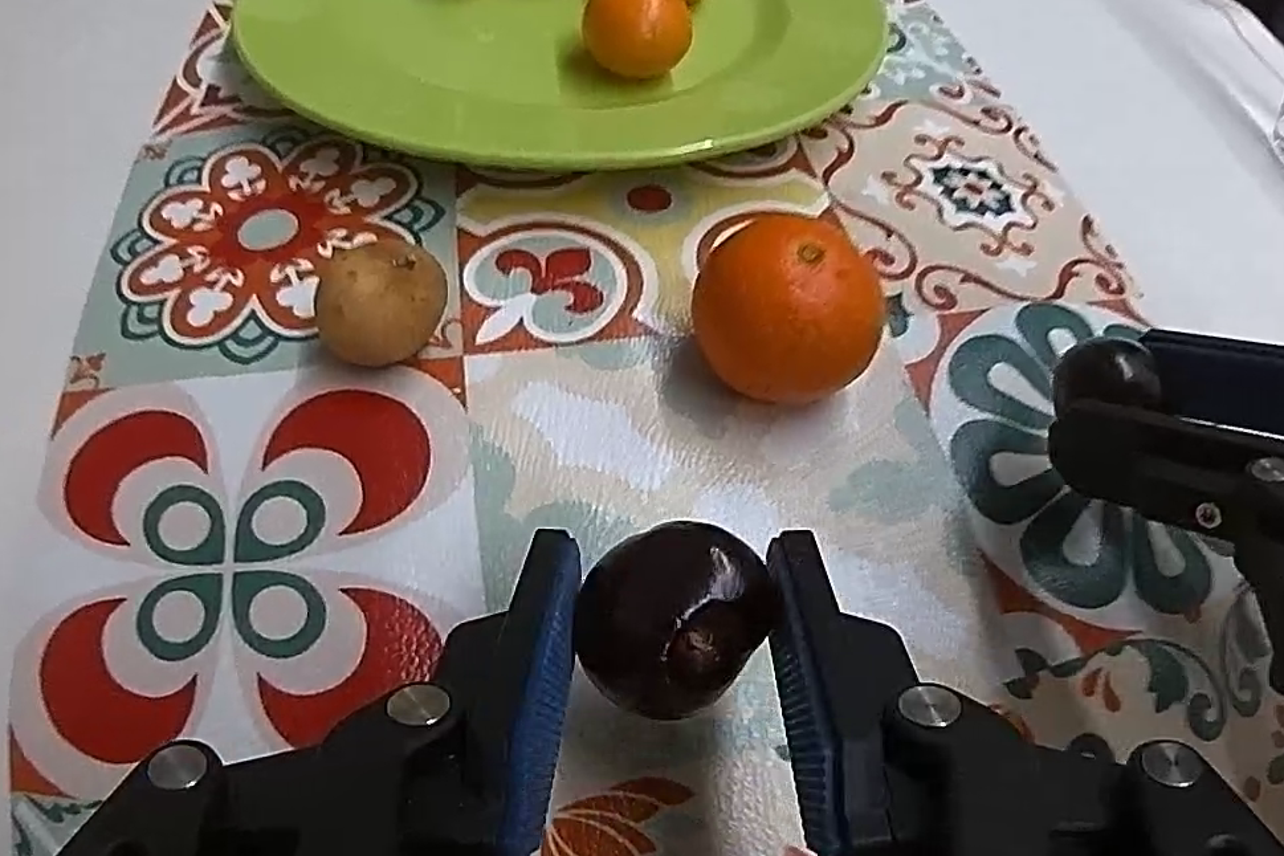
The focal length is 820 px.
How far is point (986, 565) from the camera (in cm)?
15.5
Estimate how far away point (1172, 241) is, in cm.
23.7
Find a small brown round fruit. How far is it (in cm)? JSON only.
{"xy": [379, 305], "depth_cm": 15.1}
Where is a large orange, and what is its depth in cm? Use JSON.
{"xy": [789, 309], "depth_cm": 15.3}
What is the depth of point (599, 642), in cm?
10.4
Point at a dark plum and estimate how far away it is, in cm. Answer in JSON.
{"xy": [677, 618], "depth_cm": 10.2}
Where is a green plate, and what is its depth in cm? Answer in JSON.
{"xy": [415, 68], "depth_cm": 22.5}
